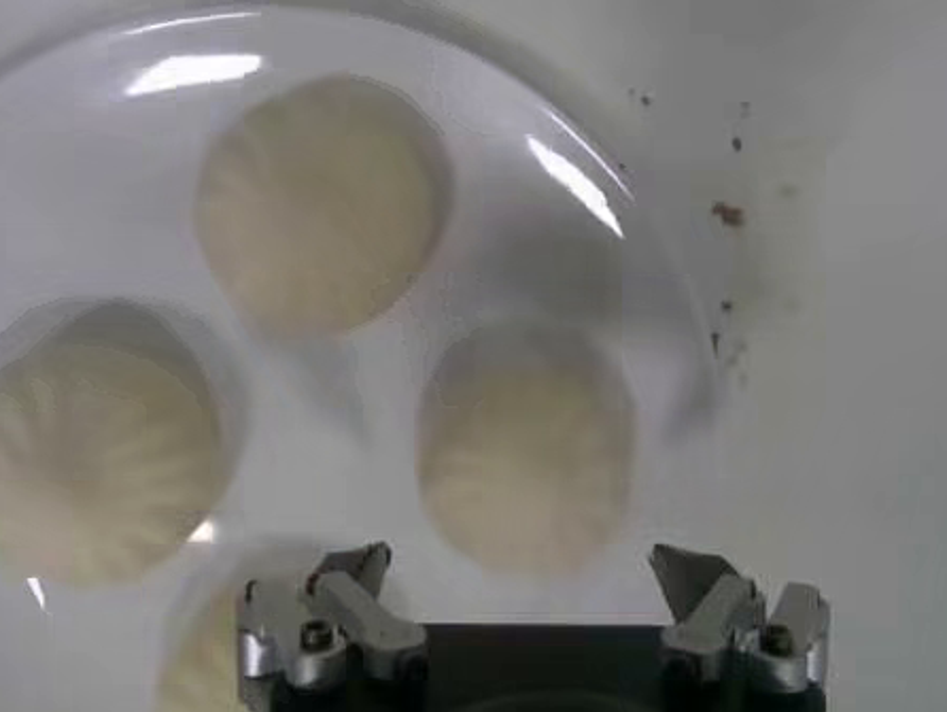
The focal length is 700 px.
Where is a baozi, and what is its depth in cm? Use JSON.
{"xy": [525, 441], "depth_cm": 27.4}
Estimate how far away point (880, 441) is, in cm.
30.5
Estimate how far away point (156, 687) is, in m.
0.257
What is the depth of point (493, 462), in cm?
27.3
